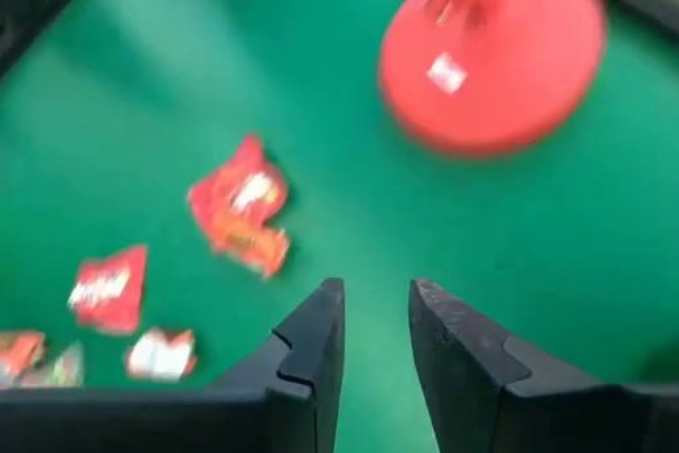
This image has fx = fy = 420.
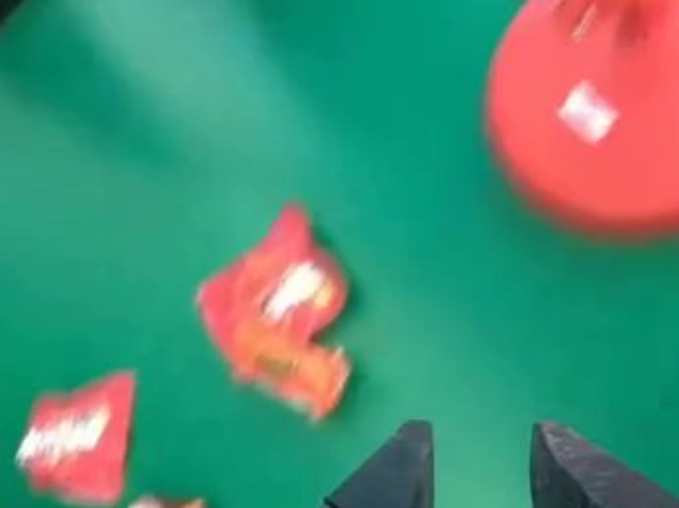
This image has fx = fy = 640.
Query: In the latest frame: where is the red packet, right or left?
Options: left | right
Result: left
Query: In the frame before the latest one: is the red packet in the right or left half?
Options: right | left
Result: left
